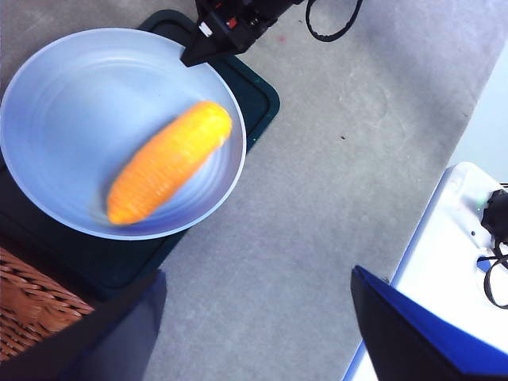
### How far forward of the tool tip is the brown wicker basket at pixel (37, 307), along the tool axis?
Estimated 11.0 cm.

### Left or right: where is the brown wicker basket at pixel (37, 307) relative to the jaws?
Left, I think.

